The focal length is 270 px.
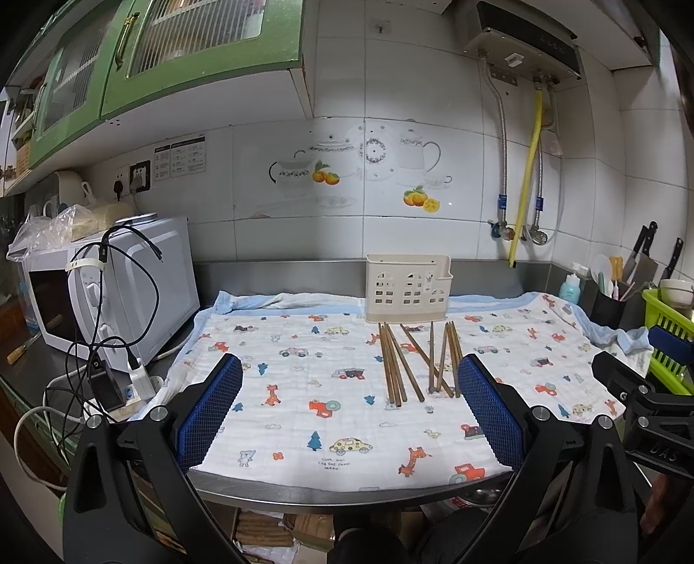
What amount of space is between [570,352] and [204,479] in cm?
69.4

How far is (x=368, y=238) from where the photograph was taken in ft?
2.192

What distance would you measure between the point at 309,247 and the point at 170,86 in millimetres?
493

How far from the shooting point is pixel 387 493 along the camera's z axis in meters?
0.221

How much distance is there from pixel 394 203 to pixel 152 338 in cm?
62.3

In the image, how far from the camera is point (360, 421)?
0.327 meters

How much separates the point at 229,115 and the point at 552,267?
3.293 ft

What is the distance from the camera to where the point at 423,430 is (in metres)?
0.307

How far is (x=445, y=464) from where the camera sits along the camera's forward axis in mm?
248

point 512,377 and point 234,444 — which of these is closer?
point 234,444

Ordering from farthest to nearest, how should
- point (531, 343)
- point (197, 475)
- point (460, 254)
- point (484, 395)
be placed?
point (460, 254)
point (531, 343)
point (197, 475)
point (484, 395)

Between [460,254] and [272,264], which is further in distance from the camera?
[460,254]

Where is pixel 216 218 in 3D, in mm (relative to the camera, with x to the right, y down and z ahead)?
(-346, -163, 619)

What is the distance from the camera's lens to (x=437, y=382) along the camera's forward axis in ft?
1.294

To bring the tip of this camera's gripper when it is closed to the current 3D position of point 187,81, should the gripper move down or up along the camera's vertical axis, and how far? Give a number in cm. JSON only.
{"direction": "up", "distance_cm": 32.2}

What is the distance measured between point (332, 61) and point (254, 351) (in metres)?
0.698

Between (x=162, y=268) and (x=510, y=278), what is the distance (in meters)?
0.905

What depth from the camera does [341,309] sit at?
64.3cm

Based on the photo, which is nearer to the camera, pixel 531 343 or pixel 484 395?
pixel 484 395

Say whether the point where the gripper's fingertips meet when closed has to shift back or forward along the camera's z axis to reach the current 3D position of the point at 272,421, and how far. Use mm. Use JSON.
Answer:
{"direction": "forward", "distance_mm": 187}

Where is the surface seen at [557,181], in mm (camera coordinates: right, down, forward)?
(669, -322, 625)

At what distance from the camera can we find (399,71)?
522 millimetres

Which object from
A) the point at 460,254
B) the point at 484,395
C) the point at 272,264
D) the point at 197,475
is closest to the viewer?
the point at 484,395

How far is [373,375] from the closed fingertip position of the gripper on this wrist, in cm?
31.9

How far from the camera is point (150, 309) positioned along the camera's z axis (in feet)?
1.313

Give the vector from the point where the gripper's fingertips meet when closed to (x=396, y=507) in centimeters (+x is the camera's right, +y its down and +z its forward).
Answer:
(5.2, 21.7, 8.4)

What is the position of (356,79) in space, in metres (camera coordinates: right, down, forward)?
(0.017, -0.499, 0.527)
